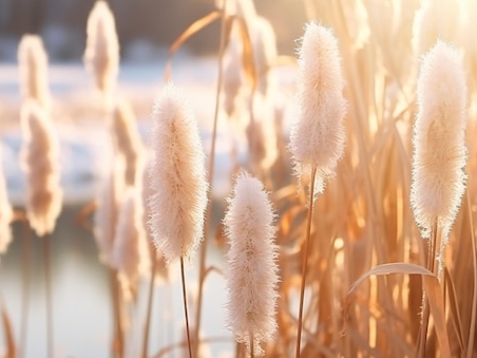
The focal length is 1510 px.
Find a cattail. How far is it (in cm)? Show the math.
Location: (438, 140)
Edge pixels: (438, 269), (444, 43)
Size in the image = √((444 − 438)² + (269 − 43)²) = 226 px
True size ≈ 18.0 cm
Distance from the camera = focal length × true size ÷ size in the image = 1510 × 18.0 ÷ 226 = 120.3 cm
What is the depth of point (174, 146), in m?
1.260
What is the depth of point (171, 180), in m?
1.271
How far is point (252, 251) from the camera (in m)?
1.269
